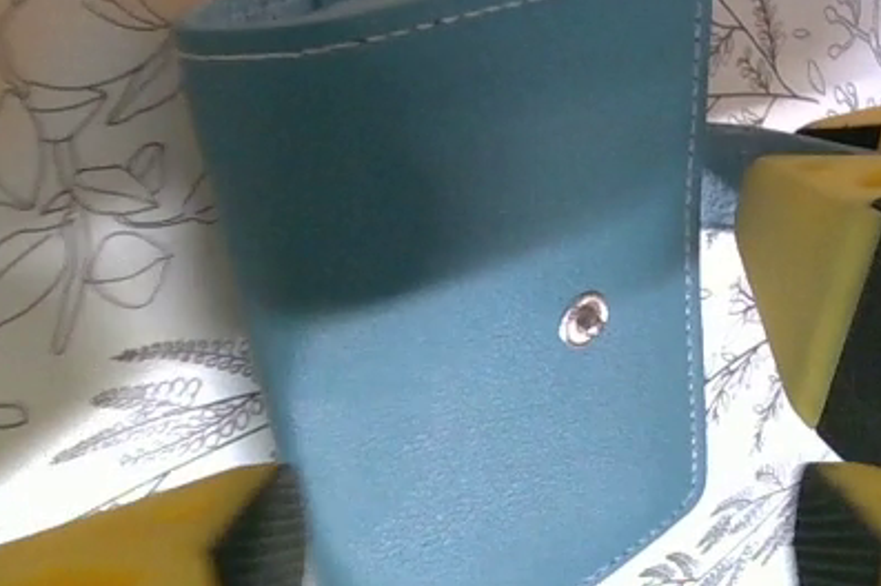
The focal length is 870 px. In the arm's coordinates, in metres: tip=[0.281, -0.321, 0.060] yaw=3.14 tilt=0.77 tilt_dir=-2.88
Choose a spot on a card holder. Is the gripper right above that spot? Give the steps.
Card holder: pixel (449, 129)
Spot straight below the gripper: (415, 418)
Gap right in the image ~ 0.004 m
Gap up in the image ~ 0.038 m
Image right, in the arm's axes = (cos(yaw), sin(yaw)) = (cos(3.14), sin(3.14)) = (-1.000, 0.002)
Image up, in the arm's axes = (-sin(yaw), cos(yaw)) = (-0.002, -1.000)
Move = gap right * image right + gap up * image up = 0.004 * (-1.000, 0.002) + 0.038 * (-0.002, -1.000) = (-0.004, -0.038) m
Goal = tip + move = (0.281, -0.321) + (-0.004, -0.038) = (0.277, -0.359) m
Length of the move = sqrt((-0.004)**2 + (-0.038)**2) = 0.038 m
Lined up (within 0.02 m)? 0.038 >= 0.02, so no
